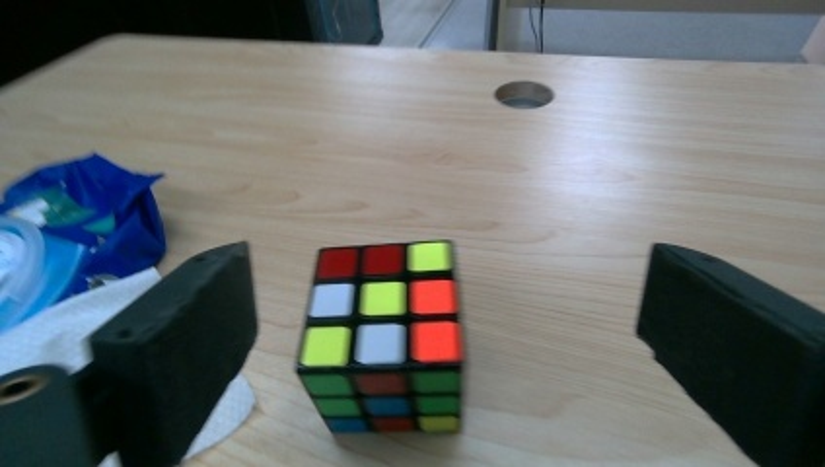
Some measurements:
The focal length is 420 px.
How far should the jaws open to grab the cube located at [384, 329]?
2.1 inches
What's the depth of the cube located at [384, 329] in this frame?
5.7 inches
